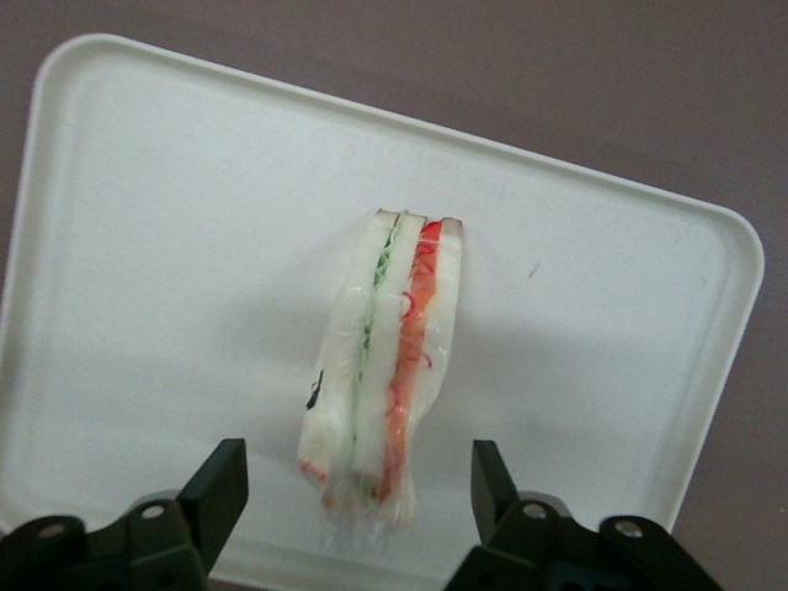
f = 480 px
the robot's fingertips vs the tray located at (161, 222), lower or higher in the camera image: Lower.
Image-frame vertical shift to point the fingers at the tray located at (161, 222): Up.
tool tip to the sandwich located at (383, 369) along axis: 49 mm.
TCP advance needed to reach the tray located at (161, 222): 99 mm.
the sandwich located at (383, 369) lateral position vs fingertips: 6 mm right.
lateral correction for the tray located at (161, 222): 110 mm left.
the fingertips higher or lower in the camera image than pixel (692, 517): Higher.
